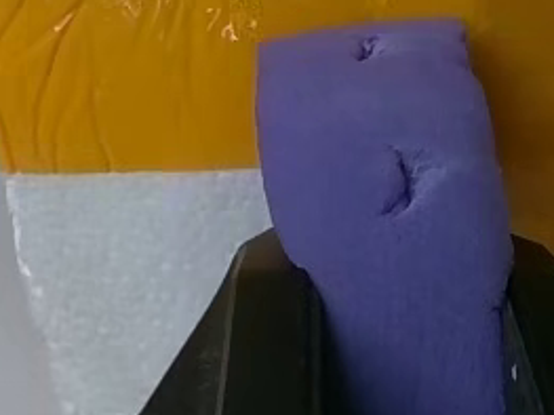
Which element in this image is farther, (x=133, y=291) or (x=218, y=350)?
(x=133, y=291)

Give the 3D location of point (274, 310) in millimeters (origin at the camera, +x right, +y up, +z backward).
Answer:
(0, -9, -74)

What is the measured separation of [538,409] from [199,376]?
2.8 centimetres

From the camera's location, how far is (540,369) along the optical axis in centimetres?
6.7

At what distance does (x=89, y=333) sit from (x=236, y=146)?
3.5cm

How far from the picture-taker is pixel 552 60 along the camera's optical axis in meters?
0.100

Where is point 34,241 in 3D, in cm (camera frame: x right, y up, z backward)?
(-3.3, -0.5, -11.5)

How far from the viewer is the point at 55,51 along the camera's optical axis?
0.350ft

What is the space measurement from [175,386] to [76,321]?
0.050m

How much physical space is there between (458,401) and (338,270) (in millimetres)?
15

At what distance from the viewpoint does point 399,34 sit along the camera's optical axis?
0.298 feet

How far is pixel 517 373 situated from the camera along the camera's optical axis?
7.0 cm

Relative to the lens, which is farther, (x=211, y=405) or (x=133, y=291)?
(x=133, y=291)

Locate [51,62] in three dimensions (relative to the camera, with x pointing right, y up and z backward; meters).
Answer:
(-0.029, 0.019, -0.107)

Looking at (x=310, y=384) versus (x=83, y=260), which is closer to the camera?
(x=310, y=384)

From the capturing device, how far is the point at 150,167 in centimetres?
10.9

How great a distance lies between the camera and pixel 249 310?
2.96 inches

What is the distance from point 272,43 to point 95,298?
45 mm

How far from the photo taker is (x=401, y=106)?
0.260ft

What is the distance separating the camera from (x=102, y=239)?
0.113 m
